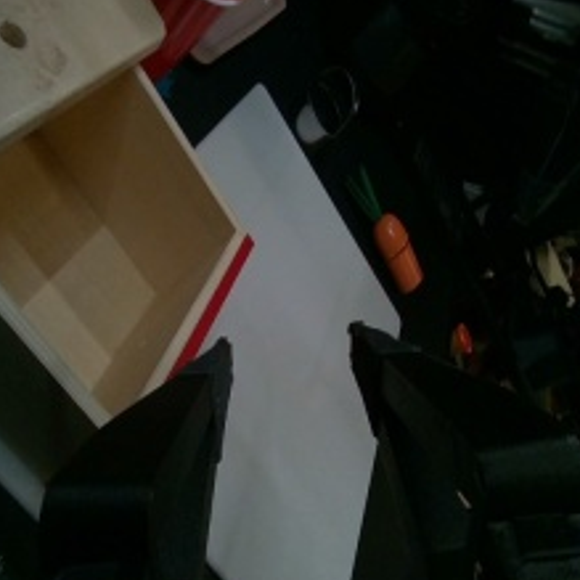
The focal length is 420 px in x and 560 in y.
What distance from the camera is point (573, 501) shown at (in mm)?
72

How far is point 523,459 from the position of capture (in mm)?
73

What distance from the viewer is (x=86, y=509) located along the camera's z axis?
0.069 meters

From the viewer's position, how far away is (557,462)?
0.239ft

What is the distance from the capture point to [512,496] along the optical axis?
0.072 m

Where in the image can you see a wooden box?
[62,194]

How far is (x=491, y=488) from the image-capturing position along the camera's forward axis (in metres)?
0.071

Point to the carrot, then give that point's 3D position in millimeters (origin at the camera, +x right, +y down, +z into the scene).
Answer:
(398,250), at (157, -43, 602)

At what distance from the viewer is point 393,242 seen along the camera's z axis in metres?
0.600
